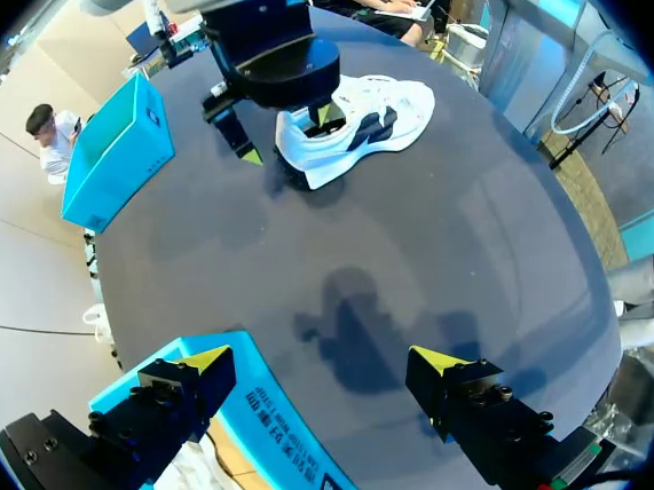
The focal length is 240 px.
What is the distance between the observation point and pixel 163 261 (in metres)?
0.370

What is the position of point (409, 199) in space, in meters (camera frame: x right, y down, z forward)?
(0.121, -0.067, 0.339)

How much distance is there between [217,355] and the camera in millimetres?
89

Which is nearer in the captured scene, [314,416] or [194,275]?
[314,416]

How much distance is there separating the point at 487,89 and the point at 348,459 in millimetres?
1056

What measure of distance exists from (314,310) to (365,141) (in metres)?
0.247

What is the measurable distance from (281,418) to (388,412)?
145 millimetres

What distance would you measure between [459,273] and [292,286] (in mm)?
236

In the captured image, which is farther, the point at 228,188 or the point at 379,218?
the point at 228,188

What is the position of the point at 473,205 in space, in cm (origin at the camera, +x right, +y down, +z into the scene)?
(22.7, -6.4, 32.4)

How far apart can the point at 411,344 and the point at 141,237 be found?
20.79 inches

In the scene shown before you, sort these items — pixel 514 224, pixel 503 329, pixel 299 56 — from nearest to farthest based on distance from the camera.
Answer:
pixel 299 56
pixel 503 329
pixel 514 224

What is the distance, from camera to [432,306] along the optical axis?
11.67 inches

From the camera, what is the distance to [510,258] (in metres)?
0.295

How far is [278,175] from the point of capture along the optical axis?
0.378 metres

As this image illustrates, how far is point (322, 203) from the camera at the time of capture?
35.4 cm

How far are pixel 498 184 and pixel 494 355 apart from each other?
0.274 metres

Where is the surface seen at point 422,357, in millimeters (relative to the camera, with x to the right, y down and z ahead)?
(42, 48, 91)

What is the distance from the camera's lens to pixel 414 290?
305 millimetres

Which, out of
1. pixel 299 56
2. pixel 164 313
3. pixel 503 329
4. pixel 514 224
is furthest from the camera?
pixel 164 313

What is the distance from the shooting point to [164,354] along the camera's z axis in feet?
0.596

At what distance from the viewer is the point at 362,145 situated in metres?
0.328

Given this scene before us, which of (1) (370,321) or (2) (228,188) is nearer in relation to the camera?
(1) (370,321)
